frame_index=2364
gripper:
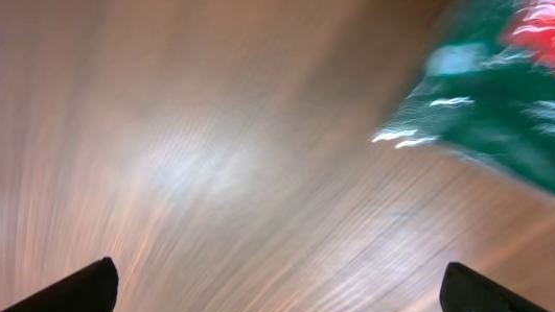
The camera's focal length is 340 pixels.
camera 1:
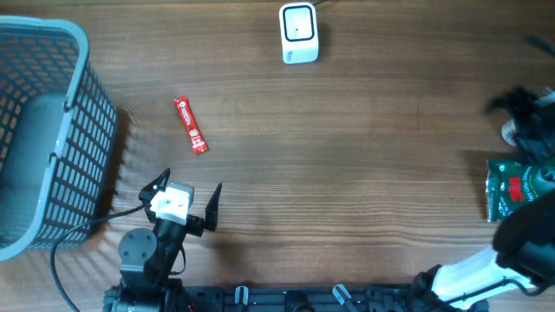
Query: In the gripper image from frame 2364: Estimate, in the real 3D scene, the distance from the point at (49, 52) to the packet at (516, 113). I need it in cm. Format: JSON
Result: {"answer_cm": 33.4}
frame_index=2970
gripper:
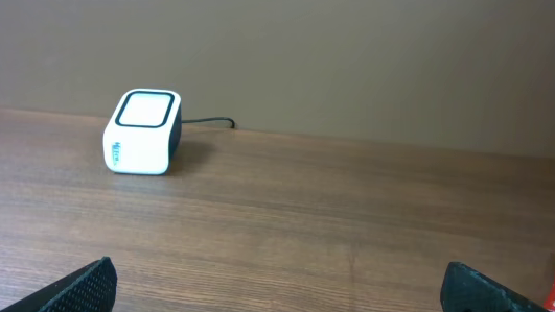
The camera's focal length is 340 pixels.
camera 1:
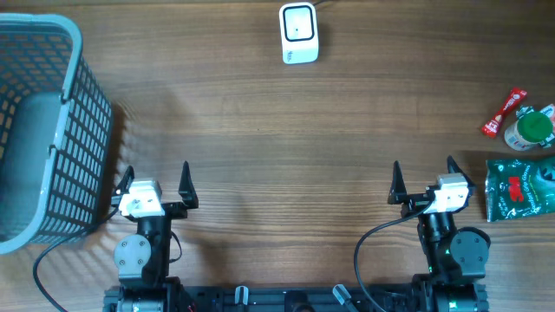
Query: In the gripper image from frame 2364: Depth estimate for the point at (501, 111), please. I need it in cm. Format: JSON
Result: {"answer_cm": 20.0}
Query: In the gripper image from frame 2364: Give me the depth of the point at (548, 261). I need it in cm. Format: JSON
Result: {"answer_cm": 24.1}
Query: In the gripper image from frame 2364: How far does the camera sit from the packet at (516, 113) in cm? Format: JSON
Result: {"answer_cm": 19.8}
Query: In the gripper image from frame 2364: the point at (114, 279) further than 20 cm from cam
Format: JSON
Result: {"answer": false}
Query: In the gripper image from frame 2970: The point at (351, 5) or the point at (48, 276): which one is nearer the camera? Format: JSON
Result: {"answer": "point at (48, 276)"}
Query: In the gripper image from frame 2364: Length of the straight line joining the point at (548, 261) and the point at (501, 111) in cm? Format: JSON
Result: {"answer_cm": 12.6}
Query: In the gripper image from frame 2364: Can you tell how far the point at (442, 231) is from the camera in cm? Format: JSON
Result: {"answer_cm": 25.1}
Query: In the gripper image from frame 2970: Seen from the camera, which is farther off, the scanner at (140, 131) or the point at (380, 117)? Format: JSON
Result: {"answer": "point at (380, 117)"}
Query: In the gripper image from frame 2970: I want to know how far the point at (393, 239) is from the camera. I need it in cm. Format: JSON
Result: {"answer_cm": 40.0}
